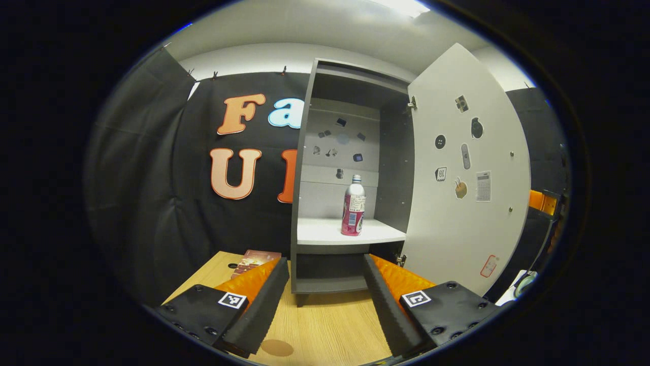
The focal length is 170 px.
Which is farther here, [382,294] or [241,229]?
[241,229]

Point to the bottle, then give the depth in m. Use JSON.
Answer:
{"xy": [353, 206], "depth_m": 0.465}

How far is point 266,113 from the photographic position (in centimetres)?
81.7

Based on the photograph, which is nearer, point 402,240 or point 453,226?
point 453,226

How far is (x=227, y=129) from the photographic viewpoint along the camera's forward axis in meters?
0.782

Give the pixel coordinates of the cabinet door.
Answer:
[466, 178]

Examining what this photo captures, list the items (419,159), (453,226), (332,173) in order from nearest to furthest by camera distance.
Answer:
(453,226)
(419,159)
(332,173)

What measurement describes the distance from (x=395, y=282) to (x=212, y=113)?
1.180m

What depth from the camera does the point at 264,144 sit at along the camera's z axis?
0.809m

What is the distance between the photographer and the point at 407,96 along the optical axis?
1.501ft

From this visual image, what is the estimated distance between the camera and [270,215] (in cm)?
81.4

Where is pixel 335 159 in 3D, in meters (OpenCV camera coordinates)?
(0.052, -0.130, 0.699)

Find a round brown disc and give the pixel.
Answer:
(277, 347)

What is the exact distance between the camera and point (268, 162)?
80.9 centimetres

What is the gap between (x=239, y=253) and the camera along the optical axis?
0.805 m

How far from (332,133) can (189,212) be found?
98.2 centimetres

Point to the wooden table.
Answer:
[329, 331]

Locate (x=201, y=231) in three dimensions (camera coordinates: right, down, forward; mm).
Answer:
(-773, 327, 784)

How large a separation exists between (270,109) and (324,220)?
75.9 centimetres

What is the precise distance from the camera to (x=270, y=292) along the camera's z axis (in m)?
0.090

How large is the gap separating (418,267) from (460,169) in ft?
1.037
